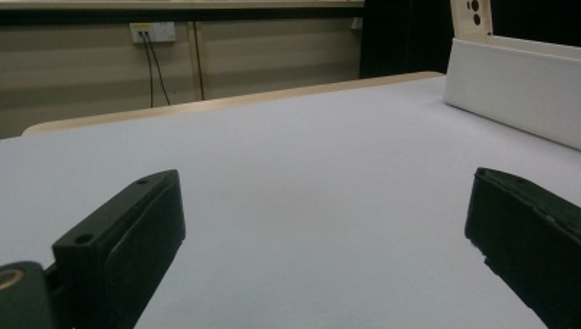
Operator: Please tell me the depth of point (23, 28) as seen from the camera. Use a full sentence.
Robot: The camera depth at point (23, 28) is 109.5 centimeters.
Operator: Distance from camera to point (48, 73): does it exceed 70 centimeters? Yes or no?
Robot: Yes.
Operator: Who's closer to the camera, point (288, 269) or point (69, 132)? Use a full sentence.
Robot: Of point (69, 132) and point (288, 269), the one nearer the lens is point (288, 269).
